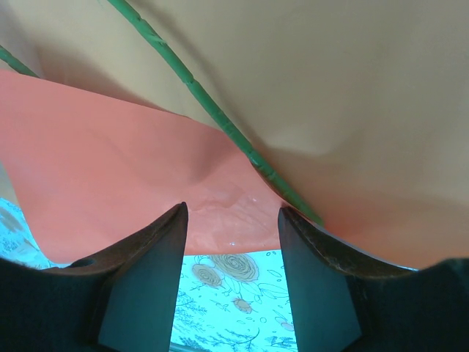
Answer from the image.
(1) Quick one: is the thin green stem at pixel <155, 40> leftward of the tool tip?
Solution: yes
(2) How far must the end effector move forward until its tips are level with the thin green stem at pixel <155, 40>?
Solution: approximately 3.9 centimetres
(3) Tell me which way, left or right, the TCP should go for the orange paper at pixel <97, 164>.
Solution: left
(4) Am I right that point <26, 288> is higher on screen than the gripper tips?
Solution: no
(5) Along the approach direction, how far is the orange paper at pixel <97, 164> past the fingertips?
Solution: approximately 4.5 centimetres
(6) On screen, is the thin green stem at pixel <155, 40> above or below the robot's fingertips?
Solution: above
